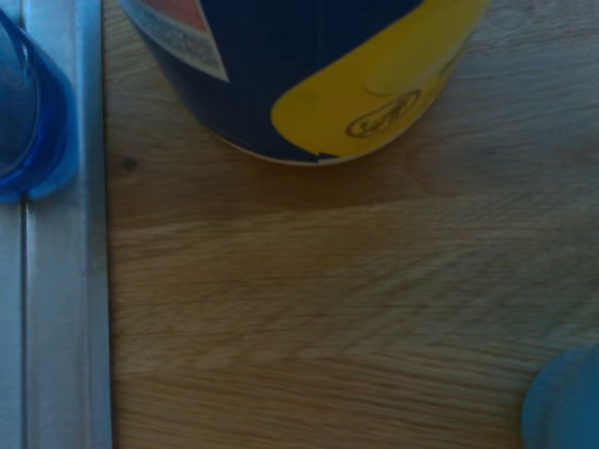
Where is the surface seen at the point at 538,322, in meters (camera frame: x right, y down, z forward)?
(0.079, 0.032, 0.193)

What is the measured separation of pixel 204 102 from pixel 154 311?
0.078 meters

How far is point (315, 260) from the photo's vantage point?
0.647 feet

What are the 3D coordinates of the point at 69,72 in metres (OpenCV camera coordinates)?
(-0.086, -0.057, 0.206)

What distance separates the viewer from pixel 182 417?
0.190m

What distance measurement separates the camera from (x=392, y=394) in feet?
0.622

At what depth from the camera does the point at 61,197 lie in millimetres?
199

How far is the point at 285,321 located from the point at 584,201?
0.370ft

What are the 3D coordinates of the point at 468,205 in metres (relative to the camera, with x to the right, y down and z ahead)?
(0.057, -0.008, 0.199)

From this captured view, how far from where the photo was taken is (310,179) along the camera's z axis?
0.662 feet

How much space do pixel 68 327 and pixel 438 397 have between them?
127 millimetres

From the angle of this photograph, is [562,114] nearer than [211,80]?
No

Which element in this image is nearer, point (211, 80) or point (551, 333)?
point (211, 80)

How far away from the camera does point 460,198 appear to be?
20.0 cm

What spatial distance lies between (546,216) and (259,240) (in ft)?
0.331

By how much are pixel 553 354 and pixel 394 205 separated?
7.3 centimetres

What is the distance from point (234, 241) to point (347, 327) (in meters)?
0.050

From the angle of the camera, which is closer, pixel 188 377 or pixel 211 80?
pixel 211 80

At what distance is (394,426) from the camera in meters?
0.188

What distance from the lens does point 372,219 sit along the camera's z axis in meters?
0.199

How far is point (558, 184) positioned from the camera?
20.0 centimetres
